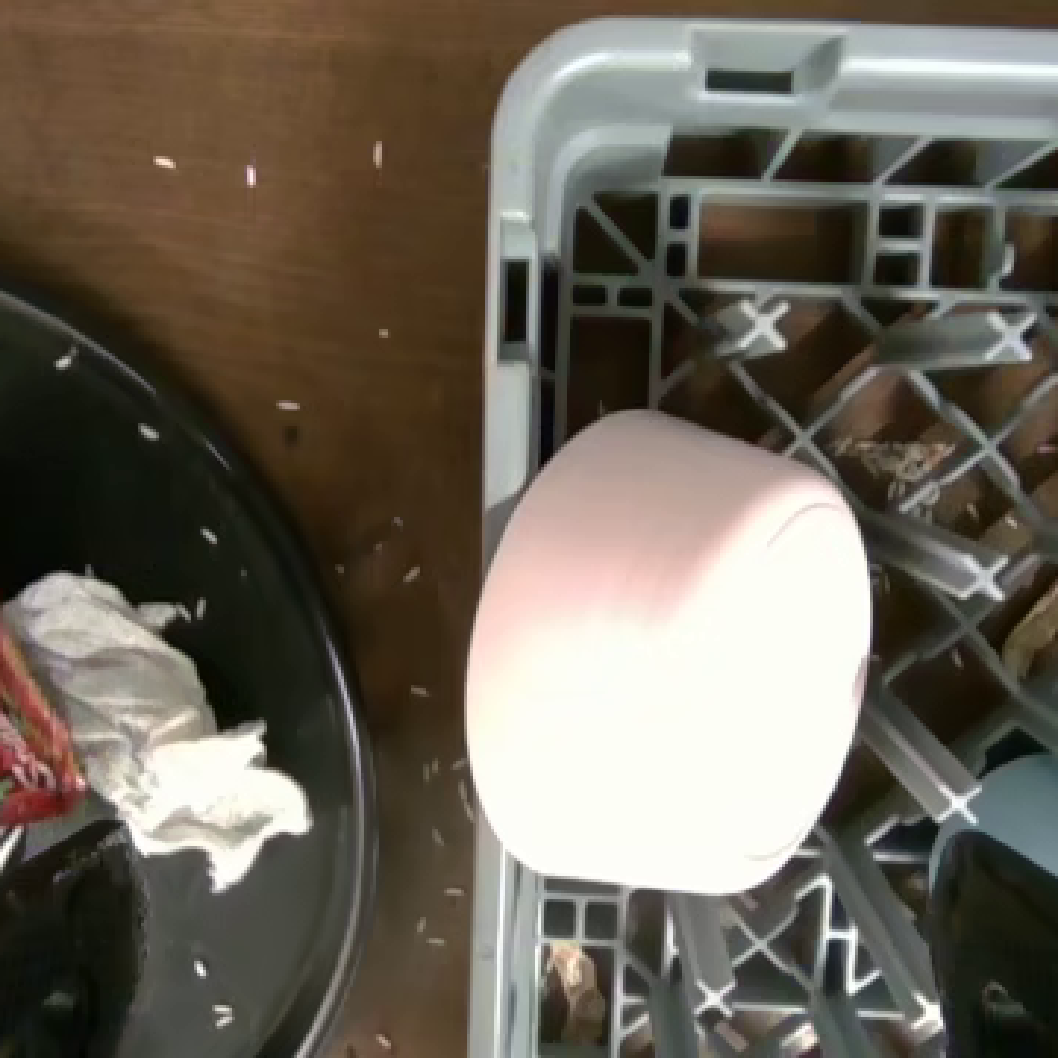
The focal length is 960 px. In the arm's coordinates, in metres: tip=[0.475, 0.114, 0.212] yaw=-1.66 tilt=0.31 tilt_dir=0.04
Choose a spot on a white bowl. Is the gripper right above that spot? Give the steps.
White bowl: at (671, 627)
Spot straight below the gripper: (546, 644)
Error right in the image ≈ 0.024 m
Error up in the image ≈ 0.004 m
Image right, in the arm's axes = (cos(yaw), sin(yaw)) = (cos(-1.66), sin(-1.66)) = (-0.089, -0.996)
Image up, in the arm's axes = (-sin(yaw), cos(yaw)) = (0.996, -0.089)
Move = error right × image right + error up × image up = 0.024 × (-0.089, -0.996) + 0.004 × (0.996, -0.089) = (0.002, -0.024) m
Goal = tip + move = (0.475, 0.114) + (0.002, -0.024) = (0.477, 0.090) m
Distance to move = √(0.002² + (-0.024)²) = 0.024 m
Lined up (within 0.02 m)? 0.024 ≥ 0.02, so no
